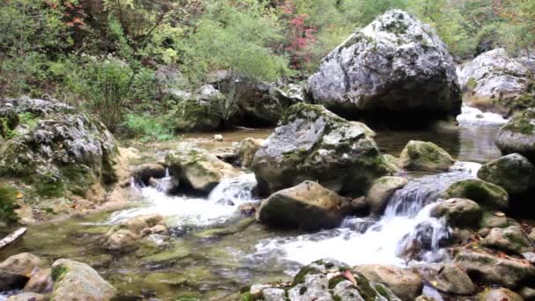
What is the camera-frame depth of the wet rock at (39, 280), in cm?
448.0
